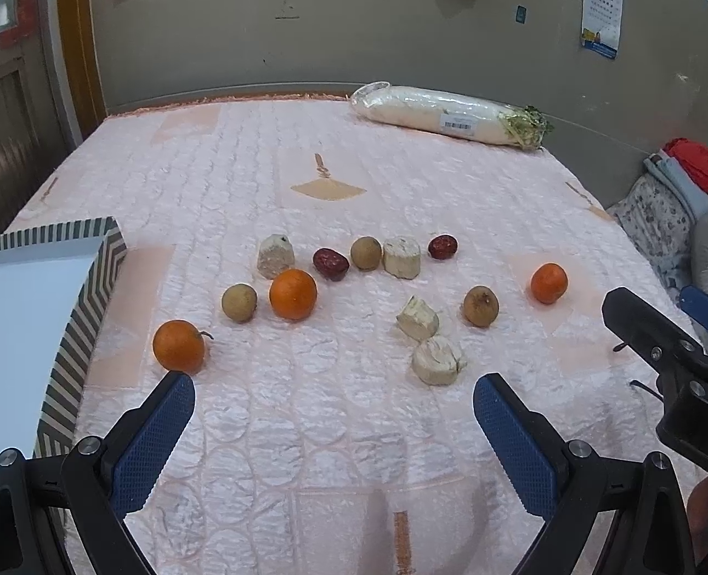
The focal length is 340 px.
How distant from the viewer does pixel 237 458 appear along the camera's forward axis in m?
0.16

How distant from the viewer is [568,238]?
0.33m

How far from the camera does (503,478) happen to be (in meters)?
0.16

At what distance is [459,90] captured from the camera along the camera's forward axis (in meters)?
0.72

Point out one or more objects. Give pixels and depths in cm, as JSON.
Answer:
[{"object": "bed", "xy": [338, 189], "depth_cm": 34.1}]

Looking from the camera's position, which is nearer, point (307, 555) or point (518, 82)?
point (307, 555)

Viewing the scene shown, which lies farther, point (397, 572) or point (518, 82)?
point (518, 82)

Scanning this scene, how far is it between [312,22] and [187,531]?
822 mm

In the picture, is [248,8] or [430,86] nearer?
[248,8]

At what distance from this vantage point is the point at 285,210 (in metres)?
0.31

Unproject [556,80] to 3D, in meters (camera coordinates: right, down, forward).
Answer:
(0.587, -0.583, 0.698)

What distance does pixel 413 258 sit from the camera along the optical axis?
254 millimetres

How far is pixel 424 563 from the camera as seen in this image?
0.13 m

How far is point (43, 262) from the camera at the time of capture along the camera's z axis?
22.4 centimetres

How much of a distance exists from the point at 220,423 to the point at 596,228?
0.47 metres

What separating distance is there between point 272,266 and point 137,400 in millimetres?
134

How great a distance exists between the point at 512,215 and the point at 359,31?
22.11 inches

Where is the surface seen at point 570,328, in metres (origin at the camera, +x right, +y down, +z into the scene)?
(0.185, 0.034, 0.245)
